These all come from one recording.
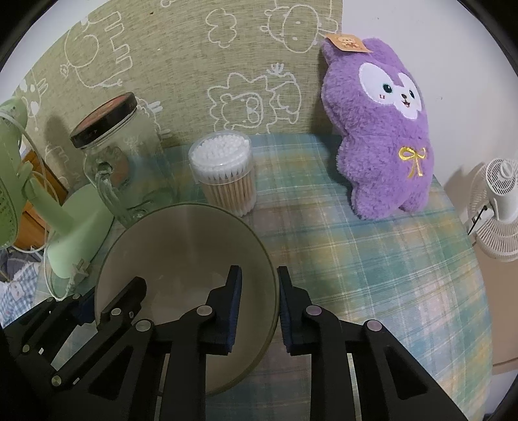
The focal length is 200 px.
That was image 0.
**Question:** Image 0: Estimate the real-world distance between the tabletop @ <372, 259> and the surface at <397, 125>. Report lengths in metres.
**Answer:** 0.131

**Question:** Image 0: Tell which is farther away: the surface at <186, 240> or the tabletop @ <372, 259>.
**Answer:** tabletop @ <372, 259>

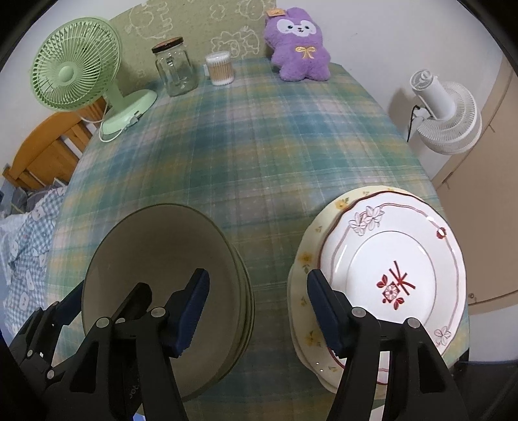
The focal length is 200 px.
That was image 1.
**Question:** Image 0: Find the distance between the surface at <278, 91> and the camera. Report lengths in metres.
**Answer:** 0.220

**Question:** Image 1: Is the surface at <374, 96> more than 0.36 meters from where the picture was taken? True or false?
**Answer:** true

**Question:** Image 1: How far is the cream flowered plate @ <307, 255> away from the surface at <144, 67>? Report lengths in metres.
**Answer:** 0.623

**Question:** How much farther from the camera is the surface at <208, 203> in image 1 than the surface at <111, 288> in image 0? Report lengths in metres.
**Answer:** 0.126

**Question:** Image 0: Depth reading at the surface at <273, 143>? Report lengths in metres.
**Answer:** 0.266

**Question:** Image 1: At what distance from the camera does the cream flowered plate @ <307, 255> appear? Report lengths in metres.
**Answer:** 0.157

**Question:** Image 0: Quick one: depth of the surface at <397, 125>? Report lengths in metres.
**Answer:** 0.135

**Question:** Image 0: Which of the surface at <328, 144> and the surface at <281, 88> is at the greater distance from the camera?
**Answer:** surface at <328, 144>

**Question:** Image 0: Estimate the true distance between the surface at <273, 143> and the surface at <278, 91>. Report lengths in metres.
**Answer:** 0.075

